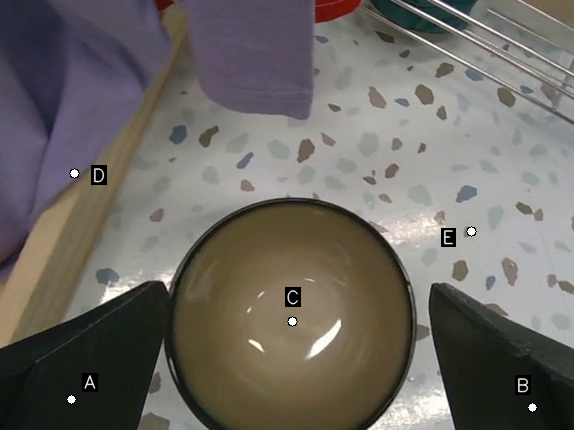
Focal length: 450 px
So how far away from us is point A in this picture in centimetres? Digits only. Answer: 9.4
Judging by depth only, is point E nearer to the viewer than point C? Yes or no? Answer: no
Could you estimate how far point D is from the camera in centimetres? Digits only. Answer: 27.1
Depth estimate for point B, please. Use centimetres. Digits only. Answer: 7.6
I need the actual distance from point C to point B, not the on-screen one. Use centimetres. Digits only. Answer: 19.4
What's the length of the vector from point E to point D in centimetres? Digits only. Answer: 27.2
